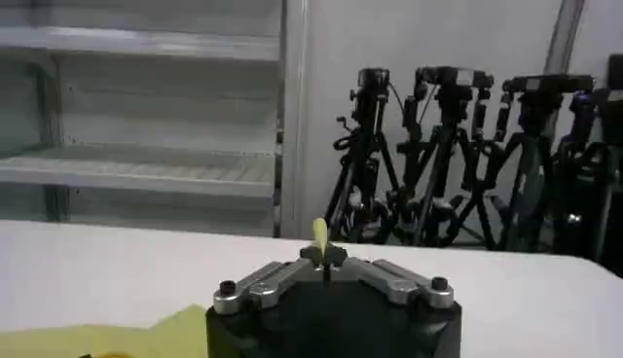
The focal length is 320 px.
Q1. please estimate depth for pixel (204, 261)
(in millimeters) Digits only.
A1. 368

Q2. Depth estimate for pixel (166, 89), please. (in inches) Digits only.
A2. 47.5

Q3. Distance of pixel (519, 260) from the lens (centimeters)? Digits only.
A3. 41.0

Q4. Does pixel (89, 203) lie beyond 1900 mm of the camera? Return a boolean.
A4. False

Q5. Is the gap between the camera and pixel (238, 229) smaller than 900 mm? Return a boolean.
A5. False

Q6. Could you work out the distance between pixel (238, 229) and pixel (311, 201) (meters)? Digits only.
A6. 0.364

